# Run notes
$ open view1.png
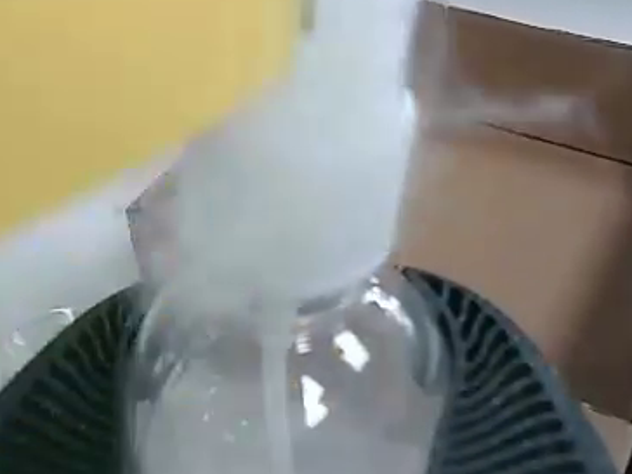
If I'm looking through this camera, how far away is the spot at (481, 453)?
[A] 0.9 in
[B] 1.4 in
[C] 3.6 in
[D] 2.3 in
C
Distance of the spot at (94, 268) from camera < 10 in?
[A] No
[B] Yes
A
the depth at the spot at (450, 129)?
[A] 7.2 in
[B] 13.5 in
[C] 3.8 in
B
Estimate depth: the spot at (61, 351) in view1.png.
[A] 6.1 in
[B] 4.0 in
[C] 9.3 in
B
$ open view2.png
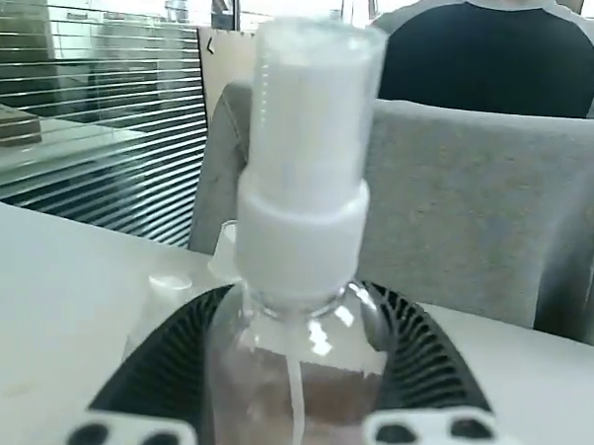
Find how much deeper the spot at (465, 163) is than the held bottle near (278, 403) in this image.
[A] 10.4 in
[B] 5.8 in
A
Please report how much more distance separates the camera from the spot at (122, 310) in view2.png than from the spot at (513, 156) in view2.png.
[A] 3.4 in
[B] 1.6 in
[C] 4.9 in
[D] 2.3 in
D
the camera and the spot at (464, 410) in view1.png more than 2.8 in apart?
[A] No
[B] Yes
B
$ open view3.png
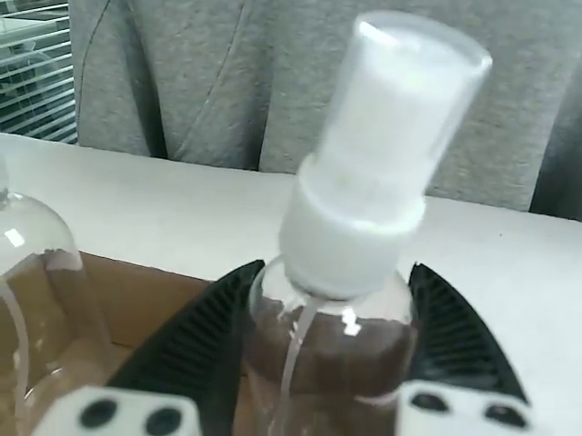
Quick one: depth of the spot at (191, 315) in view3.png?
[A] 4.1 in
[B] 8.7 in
A
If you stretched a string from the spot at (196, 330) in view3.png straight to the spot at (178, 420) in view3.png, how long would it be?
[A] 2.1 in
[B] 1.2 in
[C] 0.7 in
B
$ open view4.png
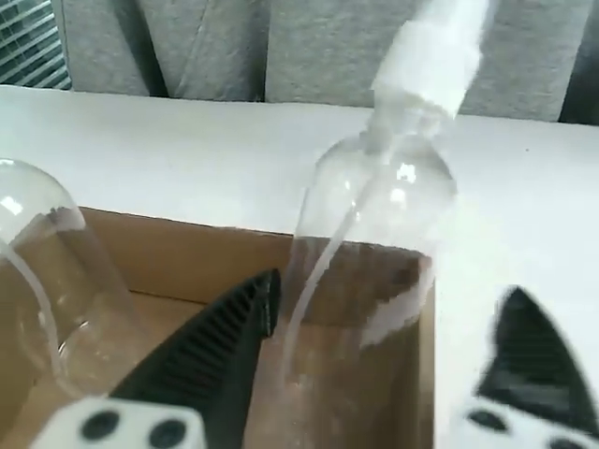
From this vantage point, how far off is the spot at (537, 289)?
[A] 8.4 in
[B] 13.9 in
A
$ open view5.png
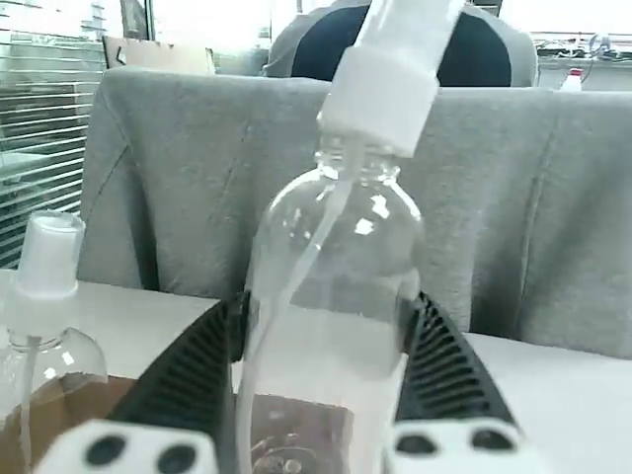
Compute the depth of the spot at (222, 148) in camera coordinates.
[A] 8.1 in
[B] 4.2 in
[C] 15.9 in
C
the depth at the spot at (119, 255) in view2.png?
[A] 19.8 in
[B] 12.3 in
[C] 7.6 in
A
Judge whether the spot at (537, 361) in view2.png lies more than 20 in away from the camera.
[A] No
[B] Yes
A
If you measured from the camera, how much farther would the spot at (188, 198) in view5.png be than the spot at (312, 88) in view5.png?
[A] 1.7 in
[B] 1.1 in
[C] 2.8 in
C
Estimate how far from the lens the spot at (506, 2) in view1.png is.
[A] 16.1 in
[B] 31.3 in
A
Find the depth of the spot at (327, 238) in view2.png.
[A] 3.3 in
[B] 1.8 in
A
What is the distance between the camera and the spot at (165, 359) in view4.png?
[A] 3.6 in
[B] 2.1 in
A
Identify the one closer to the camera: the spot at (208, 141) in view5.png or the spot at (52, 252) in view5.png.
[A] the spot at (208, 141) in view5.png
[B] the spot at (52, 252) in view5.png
B
